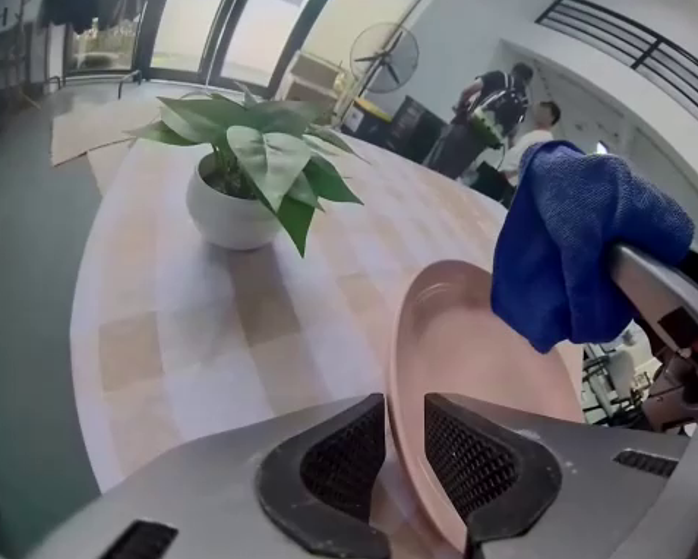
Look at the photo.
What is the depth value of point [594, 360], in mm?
About 1065 mm from the camera.
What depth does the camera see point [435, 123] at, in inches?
Maybe 87.7 in.
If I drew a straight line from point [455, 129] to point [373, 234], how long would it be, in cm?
I'd say 190.7 cm.
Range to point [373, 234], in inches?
I'd estimate 8.4 in.
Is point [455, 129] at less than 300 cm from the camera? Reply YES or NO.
YES.
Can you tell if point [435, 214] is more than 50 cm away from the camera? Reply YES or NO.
NO.
